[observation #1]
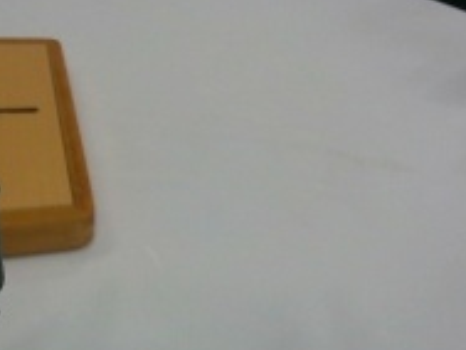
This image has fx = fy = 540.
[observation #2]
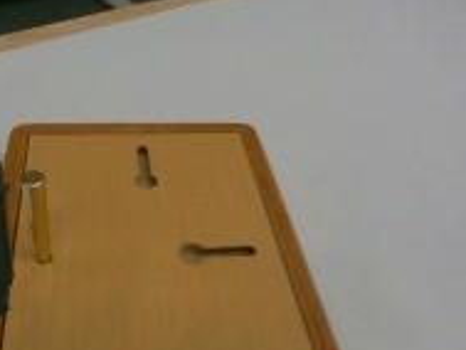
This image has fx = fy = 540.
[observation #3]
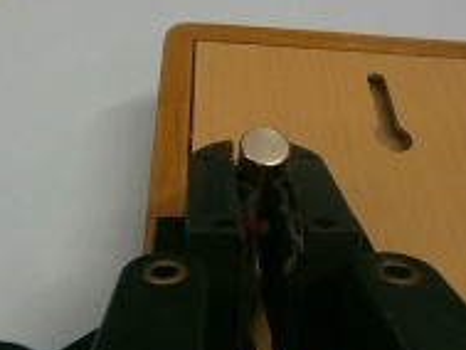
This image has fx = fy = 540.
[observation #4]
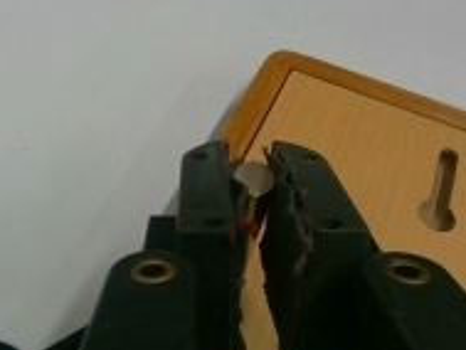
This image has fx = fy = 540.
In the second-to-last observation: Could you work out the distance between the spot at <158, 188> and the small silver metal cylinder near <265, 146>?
About 2.7 centimetres.

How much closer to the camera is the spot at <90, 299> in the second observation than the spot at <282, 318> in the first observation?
4.4 centimetres.

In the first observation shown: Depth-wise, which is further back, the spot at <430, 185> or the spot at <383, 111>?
The spot at <383, 111>.

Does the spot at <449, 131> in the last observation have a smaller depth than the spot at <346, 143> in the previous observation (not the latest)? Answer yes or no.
No.

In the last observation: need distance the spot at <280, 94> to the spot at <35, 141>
About 8.0 centimetres.

